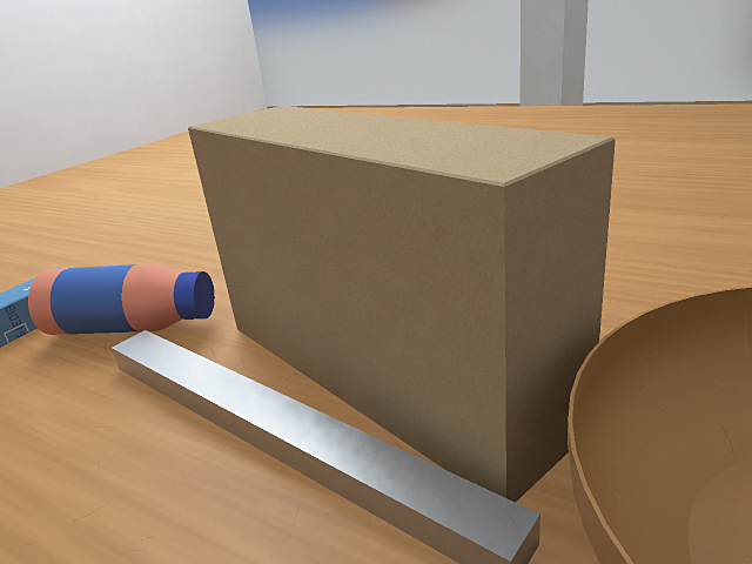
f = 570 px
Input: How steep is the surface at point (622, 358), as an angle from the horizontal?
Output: 80°
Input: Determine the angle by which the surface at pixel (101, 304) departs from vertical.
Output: 18°
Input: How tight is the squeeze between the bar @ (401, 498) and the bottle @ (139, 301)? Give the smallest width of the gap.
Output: 1.0 centimeters
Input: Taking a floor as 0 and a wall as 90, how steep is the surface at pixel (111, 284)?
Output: 39°
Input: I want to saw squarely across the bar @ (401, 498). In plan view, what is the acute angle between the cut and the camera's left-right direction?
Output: 49°
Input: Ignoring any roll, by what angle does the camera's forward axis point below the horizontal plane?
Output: 26°
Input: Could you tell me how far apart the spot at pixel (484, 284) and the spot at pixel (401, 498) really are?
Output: 8.5 centimeters
